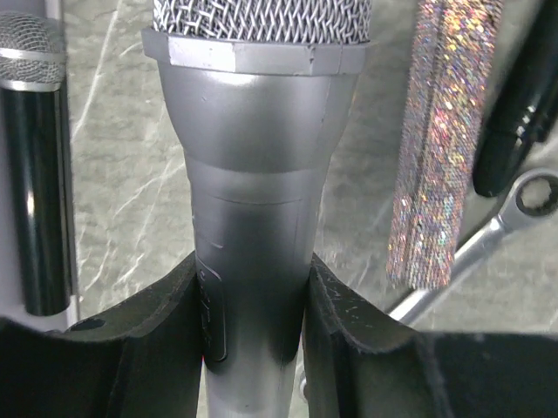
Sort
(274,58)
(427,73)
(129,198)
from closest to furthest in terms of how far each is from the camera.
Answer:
(274,58) → (427,73) → (129,198)

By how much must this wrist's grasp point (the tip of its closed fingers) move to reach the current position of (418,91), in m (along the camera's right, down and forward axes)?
(0.078, -0.077, 0.041)

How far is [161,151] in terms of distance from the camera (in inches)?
10.47

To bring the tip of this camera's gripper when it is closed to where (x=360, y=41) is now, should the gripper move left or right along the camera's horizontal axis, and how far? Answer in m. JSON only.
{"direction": "right", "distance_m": 0.026}

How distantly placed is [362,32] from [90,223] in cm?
27.5

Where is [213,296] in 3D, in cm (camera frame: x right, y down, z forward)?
(-1.9, 2.5, 10.9)

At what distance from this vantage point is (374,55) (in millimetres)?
222

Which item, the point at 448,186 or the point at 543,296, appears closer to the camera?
the point at 448,186

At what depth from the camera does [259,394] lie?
0.407ft

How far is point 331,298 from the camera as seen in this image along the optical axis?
9.4 cm

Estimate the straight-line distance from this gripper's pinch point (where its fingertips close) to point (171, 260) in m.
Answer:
0.160

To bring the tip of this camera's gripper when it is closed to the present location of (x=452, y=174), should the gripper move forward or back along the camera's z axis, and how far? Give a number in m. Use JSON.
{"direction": "forward", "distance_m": 0.050}

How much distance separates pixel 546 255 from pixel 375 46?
0.549 ft

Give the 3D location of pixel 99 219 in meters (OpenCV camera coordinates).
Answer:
(-0.140, 0.008, 0.292)

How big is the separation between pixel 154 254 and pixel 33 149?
0.116 meters

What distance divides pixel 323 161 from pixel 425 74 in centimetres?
12.5

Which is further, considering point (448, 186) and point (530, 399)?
point (448, 186)

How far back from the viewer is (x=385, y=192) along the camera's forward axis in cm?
24.3

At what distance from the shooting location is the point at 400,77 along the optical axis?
0.223 metres

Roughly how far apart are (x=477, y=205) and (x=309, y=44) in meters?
0.201

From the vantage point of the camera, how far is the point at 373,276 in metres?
0.260

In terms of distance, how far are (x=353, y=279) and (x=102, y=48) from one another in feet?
0.771

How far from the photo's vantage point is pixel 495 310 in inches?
9.87

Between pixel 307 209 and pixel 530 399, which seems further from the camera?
pixel 307 209

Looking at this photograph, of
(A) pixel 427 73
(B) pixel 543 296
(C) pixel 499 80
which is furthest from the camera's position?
(B) pixel 543 296

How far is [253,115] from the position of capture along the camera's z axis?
7.7 cm

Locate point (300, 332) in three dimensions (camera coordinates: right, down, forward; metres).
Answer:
(0.007, 0.041, 0.124)
